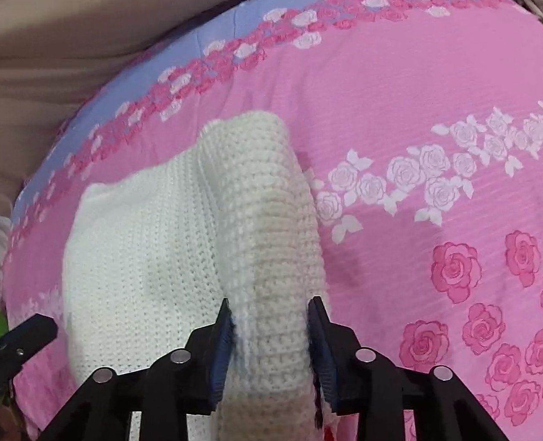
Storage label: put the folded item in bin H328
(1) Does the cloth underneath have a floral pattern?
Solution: Yes, it has roses on it.
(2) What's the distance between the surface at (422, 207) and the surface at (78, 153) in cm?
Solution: 57.0 cm
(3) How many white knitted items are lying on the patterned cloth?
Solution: There is one white knitted item.
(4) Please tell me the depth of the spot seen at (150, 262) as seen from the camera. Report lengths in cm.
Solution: 15.1 cm
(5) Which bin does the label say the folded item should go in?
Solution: The label says it should go in bin H328.
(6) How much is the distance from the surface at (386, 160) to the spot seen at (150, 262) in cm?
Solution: 17.5 cm
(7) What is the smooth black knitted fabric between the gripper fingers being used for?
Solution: The fabric is white and textured, not smooth black.
